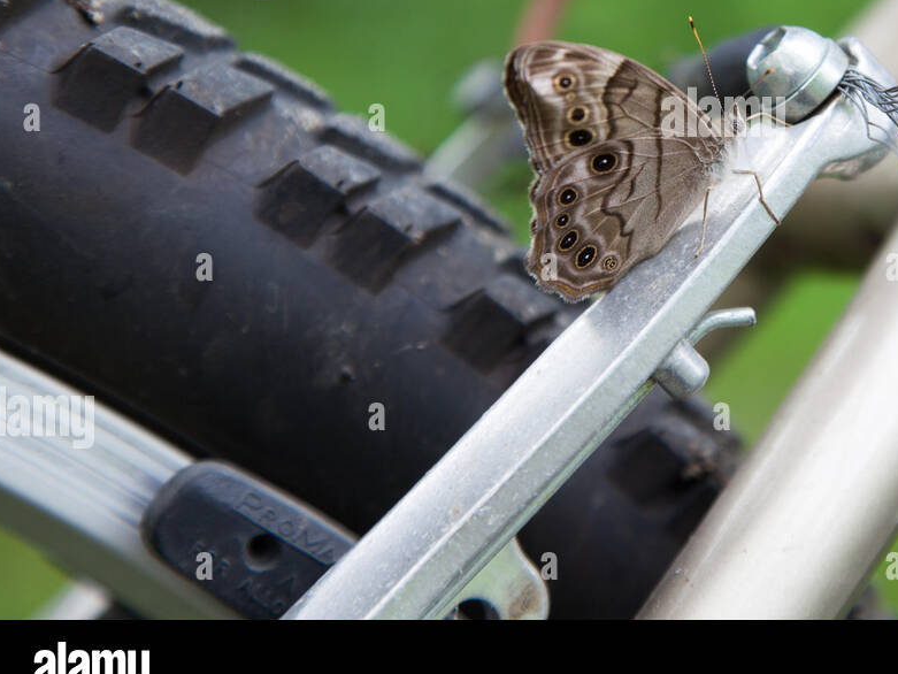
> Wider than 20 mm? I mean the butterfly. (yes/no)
yes
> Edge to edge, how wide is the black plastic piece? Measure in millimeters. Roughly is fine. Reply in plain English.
In reality, the black plastic piece is 17 mm wide.
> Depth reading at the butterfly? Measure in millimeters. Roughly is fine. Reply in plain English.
The range from the camera to the butterfly is 282 mm.
